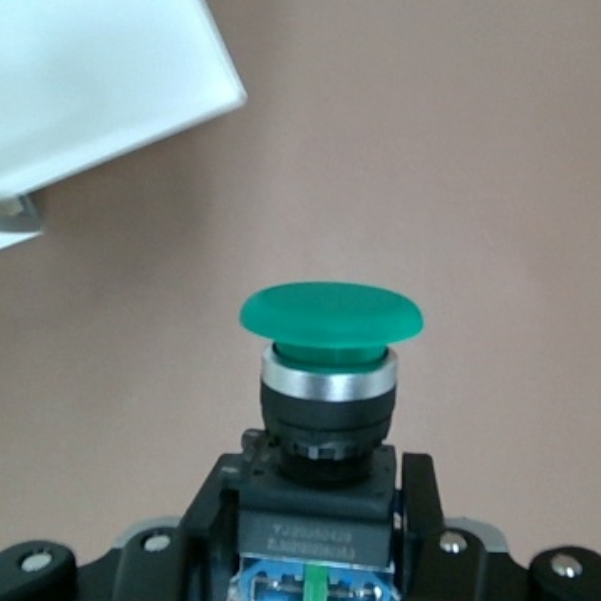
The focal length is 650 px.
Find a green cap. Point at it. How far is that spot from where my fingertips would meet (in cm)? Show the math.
Where the fingertips would meet: at (328, 494), depth ≈ 16.4 cm
Green cap: at (330, 315), depth ≈ 13.0 cm
Ahead = object depth - fingertip depth = 13.0 - 16.4 = -3.4 cm
Right of the fingertips ≈ 0.3 cm
Down from the fingertips ≈ -4.8 cm
Straight-line distance = sqrt(ahead^2 + right^2 + down^2) = sqrt((-3.4)^2 + 0.3^2 + (-4.8)^2) = 5.9 cm
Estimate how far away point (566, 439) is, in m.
0.538
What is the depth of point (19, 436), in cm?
46.9
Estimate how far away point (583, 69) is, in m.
0.524
